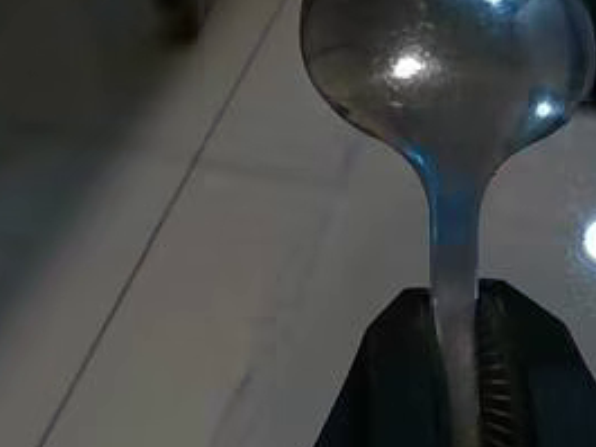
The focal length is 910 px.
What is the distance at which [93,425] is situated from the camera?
88.6 centimetres

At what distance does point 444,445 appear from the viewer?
0.253 ft

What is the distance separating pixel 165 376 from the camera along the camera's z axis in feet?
3.00

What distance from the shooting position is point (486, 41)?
0.366 feet

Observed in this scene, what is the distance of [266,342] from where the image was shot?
3.056 feet

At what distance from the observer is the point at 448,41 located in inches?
4.41

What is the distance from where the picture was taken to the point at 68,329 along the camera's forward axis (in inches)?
37.80

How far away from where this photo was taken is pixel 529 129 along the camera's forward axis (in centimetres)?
11.5

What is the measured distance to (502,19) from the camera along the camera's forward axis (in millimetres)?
112
